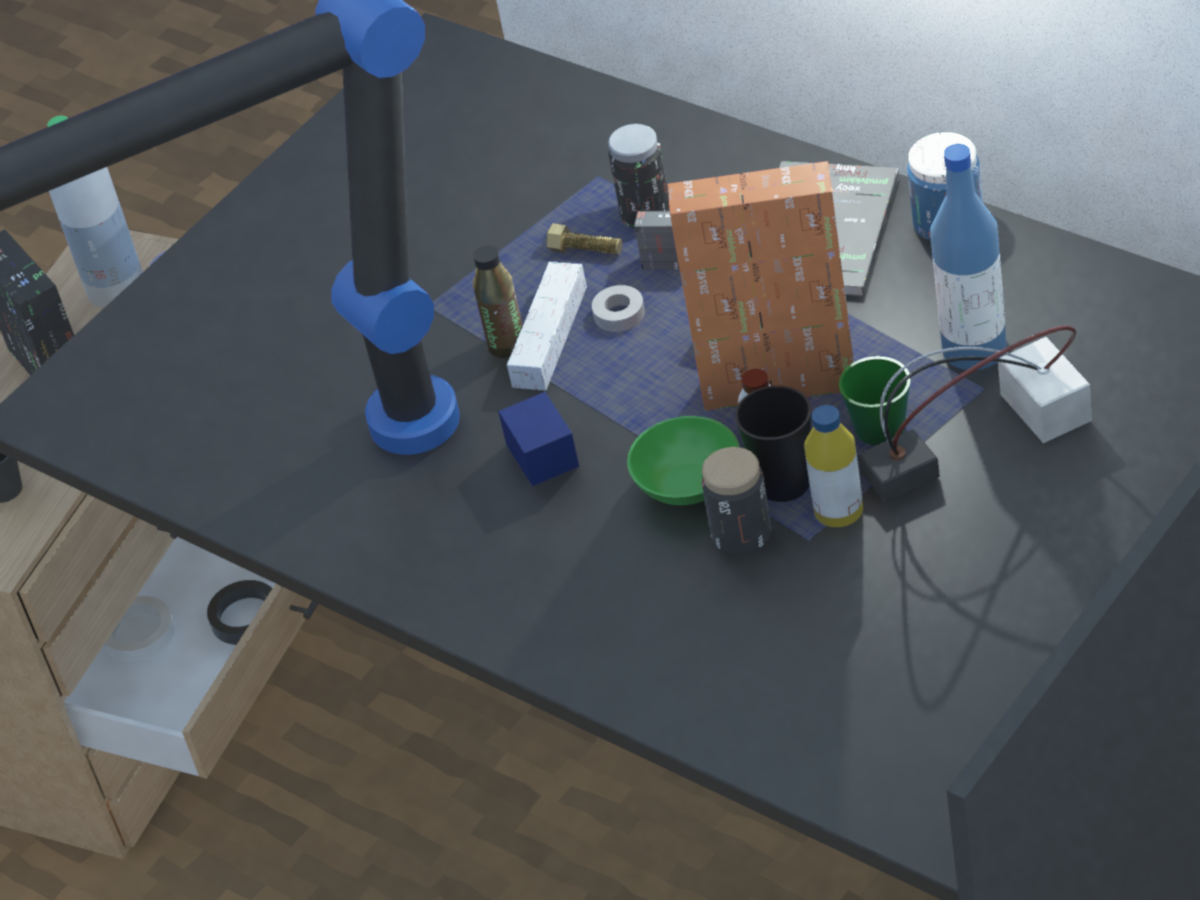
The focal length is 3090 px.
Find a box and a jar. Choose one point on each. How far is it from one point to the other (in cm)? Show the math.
Box: pixel (538, 439), depth ≈ 355.3 cm
Jar: pixel (735, 500), depth ≈ 339.0 cm
Offset across the image ≈ 23.0 cm
Depth offset = 355.3 - 339.0 = 16.3 cm
Total distance = √(offset across the image² + depth offset²) = √(23.0² + 16.3²) = 28.2 cm
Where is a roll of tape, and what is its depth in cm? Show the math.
Pixel: (620, 317)
Edge pixels: (593, 313), (643, 304)
Span in the image = √((643 - 593)² + (313 - 304)²) = 51 px
True span ≈ 6.2 cm
Distance from the camera = focal length · true span / span in the image = 3090 · 6.2 / 51 = 375.6 cm
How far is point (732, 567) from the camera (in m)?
3.445
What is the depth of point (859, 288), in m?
3.717
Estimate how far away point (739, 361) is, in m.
3.570
